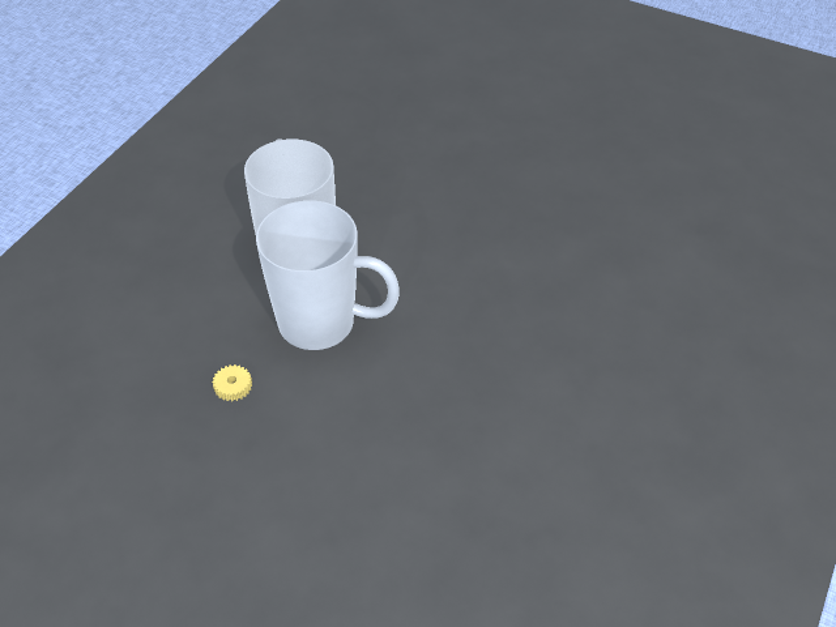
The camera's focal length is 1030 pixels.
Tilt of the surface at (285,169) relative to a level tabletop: 89°
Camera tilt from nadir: 41°
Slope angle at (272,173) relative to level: 89°
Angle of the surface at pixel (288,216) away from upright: 2°
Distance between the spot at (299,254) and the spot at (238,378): 12.9 centimetres
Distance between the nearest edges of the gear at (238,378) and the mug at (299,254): 5.0 centimetres
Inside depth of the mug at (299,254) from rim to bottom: 10.9 centimetres
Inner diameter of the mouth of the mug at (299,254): 8.3 centimetres
